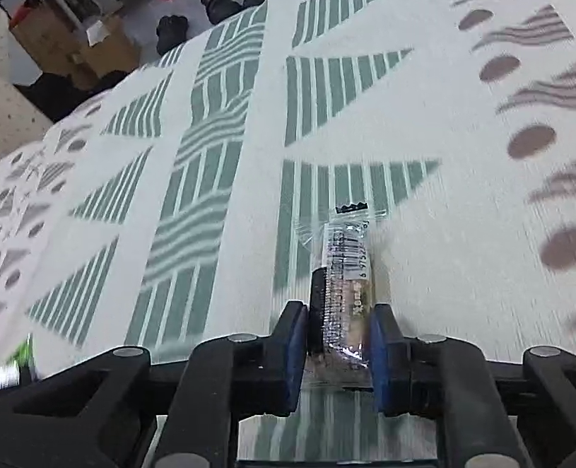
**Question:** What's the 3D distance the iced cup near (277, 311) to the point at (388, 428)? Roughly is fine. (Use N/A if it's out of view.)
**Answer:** N/A

**Question:** Find the slim snack bar. Give the pixel, then the depth in millimetres. (Use N/A if it's out of view.)
**Answer:** (346, 288), 136mm

